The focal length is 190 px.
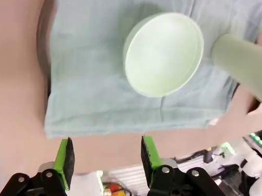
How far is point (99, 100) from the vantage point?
295mm

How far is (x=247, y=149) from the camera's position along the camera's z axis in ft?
2.724

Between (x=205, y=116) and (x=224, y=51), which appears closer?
(x=224, y=51)

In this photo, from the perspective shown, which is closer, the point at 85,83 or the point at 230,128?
the point at 85,83

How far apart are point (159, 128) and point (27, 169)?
284 millimetres

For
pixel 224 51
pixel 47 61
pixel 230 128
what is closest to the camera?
pixel 47 61

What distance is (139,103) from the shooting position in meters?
0.330

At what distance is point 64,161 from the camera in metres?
0.113

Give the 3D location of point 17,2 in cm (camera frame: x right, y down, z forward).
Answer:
(-13.2, -11.3, 17.7)

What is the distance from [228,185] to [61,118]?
395.7 cm

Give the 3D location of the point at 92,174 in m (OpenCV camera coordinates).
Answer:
(-0.116, 0.236, 0.549)

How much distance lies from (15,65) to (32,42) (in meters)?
0.041

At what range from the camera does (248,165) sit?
77.8cm

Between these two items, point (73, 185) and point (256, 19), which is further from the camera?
point (73, 185)

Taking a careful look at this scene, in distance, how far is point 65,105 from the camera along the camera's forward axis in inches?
10.60

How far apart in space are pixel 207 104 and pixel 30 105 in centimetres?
36.0

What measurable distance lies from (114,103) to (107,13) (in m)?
0.143

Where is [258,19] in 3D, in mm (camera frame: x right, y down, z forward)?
(275, -166, 320)

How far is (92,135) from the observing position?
33.7cm

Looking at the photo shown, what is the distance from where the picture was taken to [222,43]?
30.3cm

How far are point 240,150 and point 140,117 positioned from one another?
78.0 centimetres

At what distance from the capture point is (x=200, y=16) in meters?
0.280

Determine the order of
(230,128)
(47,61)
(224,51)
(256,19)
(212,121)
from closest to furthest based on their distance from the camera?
(47,61) < (224,51) < (256,19) < (212,121) < (230,128)
